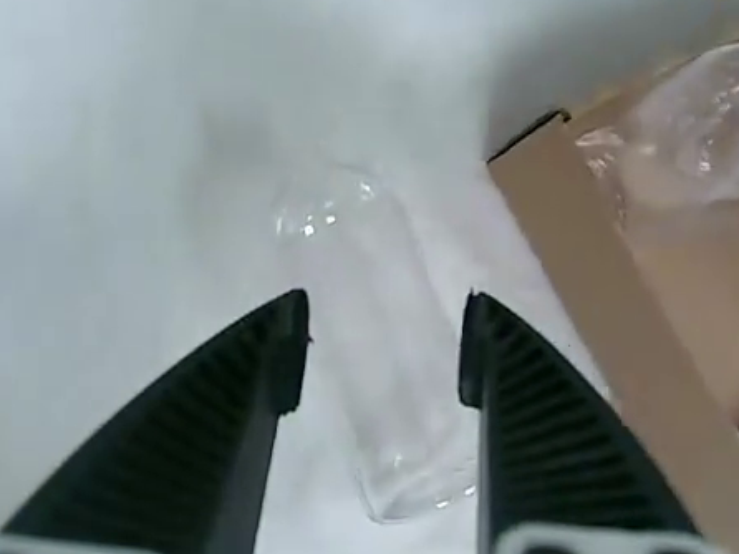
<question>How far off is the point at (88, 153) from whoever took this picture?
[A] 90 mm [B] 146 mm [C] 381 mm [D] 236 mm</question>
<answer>D</answer>
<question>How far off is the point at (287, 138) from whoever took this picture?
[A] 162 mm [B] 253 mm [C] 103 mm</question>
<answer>B</answer>
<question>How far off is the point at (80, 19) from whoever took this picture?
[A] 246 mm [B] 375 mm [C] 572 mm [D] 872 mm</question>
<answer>A</answer>
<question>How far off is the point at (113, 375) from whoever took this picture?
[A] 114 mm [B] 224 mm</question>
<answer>B</answer>
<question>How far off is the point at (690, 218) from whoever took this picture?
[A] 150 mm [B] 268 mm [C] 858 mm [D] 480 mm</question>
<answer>B</answer>
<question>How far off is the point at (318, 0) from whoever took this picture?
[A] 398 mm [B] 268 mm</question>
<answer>B</answer>
